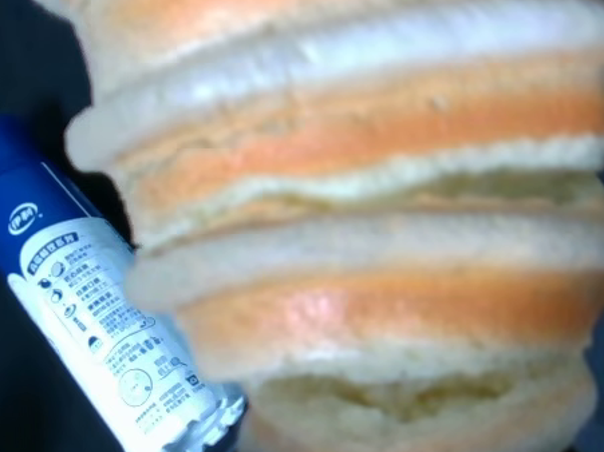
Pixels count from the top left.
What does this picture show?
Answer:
A blurry close-up of stacked, bread-like food beside a blue and white bottle-shaped container with printed text, against a dark background.
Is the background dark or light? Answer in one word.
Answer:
Dark
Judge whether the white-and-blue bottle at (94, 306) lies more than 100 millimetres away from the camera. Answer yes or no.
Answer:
Yes.
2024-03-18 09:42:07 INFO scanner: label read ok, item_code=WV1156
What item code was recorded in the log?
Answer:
The recorded item code is WV1156.
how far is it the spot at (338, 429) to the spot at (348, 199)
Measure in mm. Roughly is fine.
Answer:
22 millimetres.
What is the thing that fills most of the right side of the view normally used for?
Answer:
Eating
